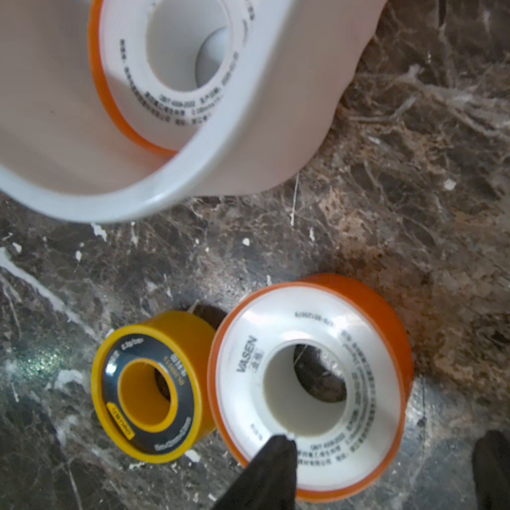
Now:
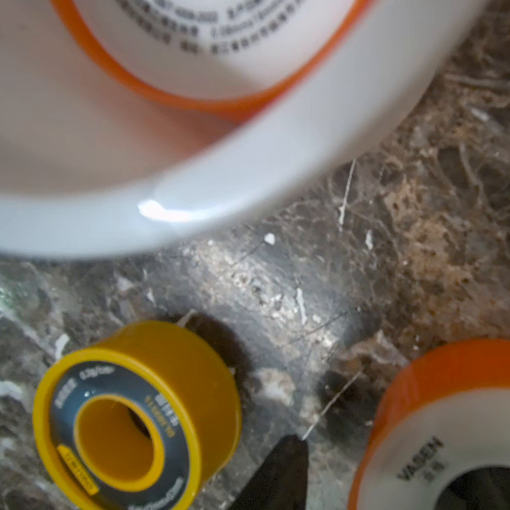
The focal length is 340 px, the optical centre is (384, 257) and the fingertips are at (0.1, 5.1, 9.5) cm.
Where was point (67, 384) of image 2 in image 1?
[113, 354]
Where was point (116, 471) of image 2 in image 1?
[146, 418]
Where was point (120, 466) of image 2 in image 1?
[148, 415]
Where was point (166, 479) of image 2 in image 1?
[179, 419]
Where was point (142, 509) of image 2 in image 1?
[164, 445]
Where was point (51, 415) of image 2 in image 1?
[103, 379]
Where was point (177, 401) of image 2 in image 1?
[184, 357]
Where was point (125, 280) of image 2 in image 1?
[152, 283]
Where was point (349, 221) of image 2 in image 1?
[297, 223]
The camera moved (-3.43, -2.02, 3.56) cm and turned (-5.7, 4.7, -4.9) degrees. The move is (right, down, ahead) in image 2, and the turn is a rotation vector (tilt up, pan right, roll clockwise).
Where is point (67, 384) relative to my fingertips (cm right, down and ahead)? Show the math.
In image 1: (113, 354)
Lens distortion: small
With the camera's turn undone = (113, 354) rotated by (5.7, -4.7, 4.9) degrees = (64, 298)
Parallax in y = 298 - 384 = -86 px
Pixels from centre = 298 - 257 = 41 px
Depth = (focal length * move down - pixels from centre * move ahead) / parallax = (340 * (-2.02) - 41 * 3.56) / (-86) = (-686.8 - 145.96) / (-86) = -832.76 / (-86) = 9.7 cm
Right of the camera ≈ -9.1 cm
Down from the camera ≈ 3.4 cm
From the fingertips = (right, down, depth) - fingertips = (-9.1, 3.4, 9.7) - (0.1, 5.1, 9.5) = (-9.2, -1.7, 0.2) cm
If I closed now, would that point be between the fingertips? no
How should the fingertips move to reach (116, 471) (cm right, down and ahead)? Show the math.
In image 1: (146, 418)
Lens distortion: small
With the camera's turn undone = (146, 418) rotated by (5.7, -4.7, 4.9) degrees = (100, 365)
Parallax in y = 365 - 471 = -106 px
Pixels from centre = 365 - 257 = 108 px
Depth = (focal length * move down - pixels from centre * move ahead) / parallax = (340 * (-2.02) - 108 * 3.56) / (-106) = (-686.8 - 384.48) / (-106) = -1071.28 / (-106) = 10.1 cm
Right of the camera ≈ -8.0 cm
Down from the camera ≈ 6.0 cm
From the fingertips = (right, down, depth) - fingertips = (-8.0, 6.0, 10.1) - (0.1, 5.1, 9.5) = (-8.1, 0.9, 0.6) cm
If I closed now, would that point be between the fingertips? no
